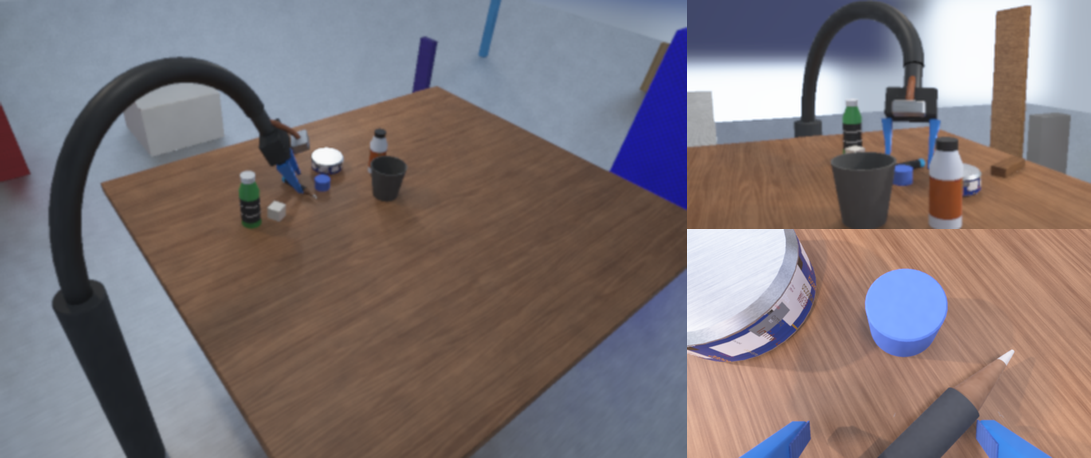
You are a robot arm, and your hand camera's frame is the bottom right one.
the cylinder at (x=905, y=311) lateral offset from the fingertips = 6 millimetres right
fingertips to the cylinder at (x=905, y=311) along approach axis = 8 millimetres
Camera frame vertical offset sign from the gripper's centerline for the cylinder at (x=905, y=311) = Up
